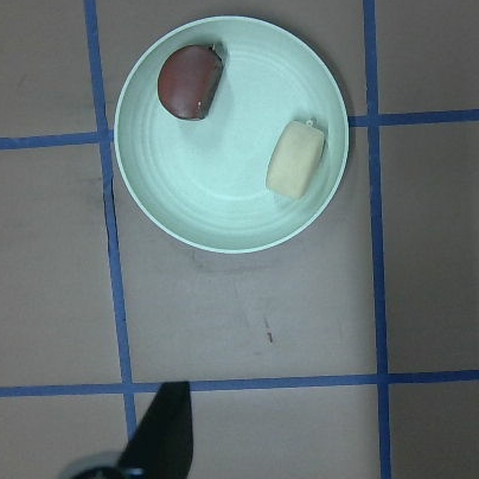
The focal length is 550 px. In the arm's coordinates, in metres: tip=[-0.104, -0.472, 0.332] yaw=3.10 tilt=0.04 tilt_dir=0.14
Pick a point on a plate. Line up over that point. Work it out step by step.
Plate: at (195, 176)
Spot straight below the gripper: (341, 217)
Offset right in the picture: about -0.132 m
Offset up in the picture: about 0.039 m
Picture right, in the arm's axes = (cos(yaw), sin(yaw)) = (cos(3.10), sin(3.10)) = (-0.999, 0.042)
Picture up, in the arm's axes = (-sin(yaw), cos(yaw)) = (-0.042, -0.999)
Move = offset right * picture right + offset up * picture up = -0.132 * (-0.999, 0.042) + 0.039 * (-0.042, -0.999) = (0.130, -0.045) m
Goal = tip + move = (-0.104, -0.472) + (0.130, -0.045) = (0.026, -0.517) m
Length of the move = sqrt(0.130^2 + (-0.045)^2) = 0.138 m
Lined up before the move (within 0.02 m)? 0.138 >= 0.02, so no
